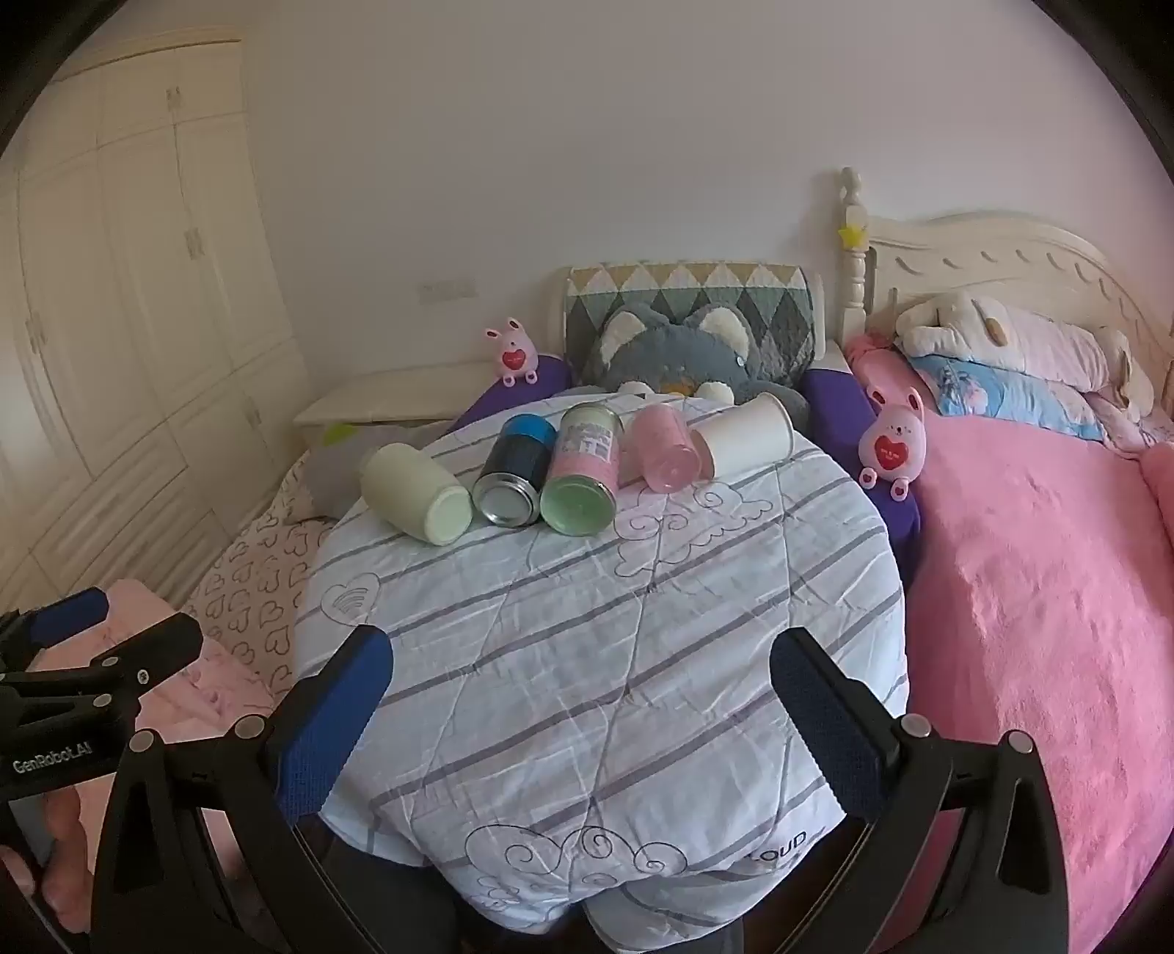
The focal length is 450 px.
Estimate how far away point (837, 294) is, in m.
1.047
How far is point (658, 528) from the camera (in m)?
0.394
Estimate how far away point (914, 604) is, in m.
0.550
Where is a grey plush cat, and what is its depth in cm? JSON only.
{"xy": [706, 356], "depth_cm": 97.0}
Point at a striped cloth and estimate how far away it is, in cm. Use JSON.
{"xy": [580, 730], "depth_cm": 25.3}
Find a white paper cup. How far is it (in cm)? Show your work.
Position in the image: (752, 435)
Edge pixels: (733, 407), (752, 470)
Apparent size = sqrt((752 - 733)^2 + (470 - 407)^2) = 66 px
Actual size ≈ 6.4 cm
Distance from the camera = focal length * actual size / apparent size = 450 * 6.4 / 66 = 43.6 cm
